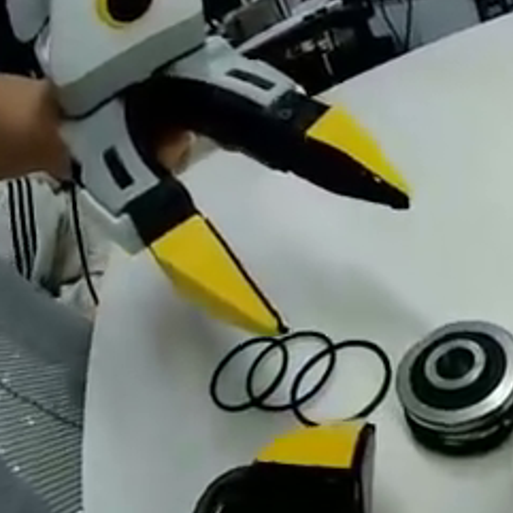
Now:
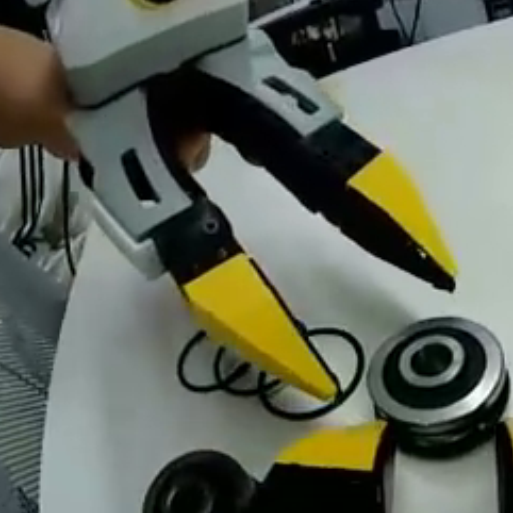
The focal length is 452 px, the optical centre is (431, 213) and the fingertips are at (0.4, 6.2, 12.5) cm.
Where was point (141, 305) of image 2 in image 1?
[168, 327]
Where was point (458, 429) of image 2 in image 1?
[481, 427]
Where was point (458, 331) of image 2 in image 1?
[479, 334]
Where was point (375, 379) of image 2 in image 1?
[403, 385]
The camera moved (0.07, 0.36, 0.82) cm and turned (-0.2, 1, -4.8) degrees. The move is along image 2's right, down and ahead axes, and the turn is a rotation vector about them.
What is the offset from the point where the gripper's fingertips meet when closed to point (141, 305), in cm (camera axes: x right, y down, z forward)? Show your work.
Match in image 1: (168, 327)
Lens distortion: too large to triangulate
Estimated depth ≈ 22.5 cm
Right of the camera ≈ -17.2 cm
Down from the camera ≈ 5.5 cm
From the fingertips = (right, down, depth) - fingertips = (-17.2, 5.5, 22.5) - (0.4, 6.2, 12.5) = (-17.6, -0.7, 10.0) cm
Between the fingers? no
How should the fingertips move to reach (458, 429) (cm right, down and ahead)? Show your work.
Match in image 1: (481, 427)
Lens distortion: too large to triangulate
Estimated depth ≈ 11.6 cm
Right of the camera ≈ 0.8 cm
Down from the camera ≈ 6.0 cm
From the fingertips = (right, down, depth) - fingertips = (0.8, 6.0, 11.6) - (0.4, 6.2, 12.5) = (0.4, -0.2, -0.9) cm
Between the fingers? yes
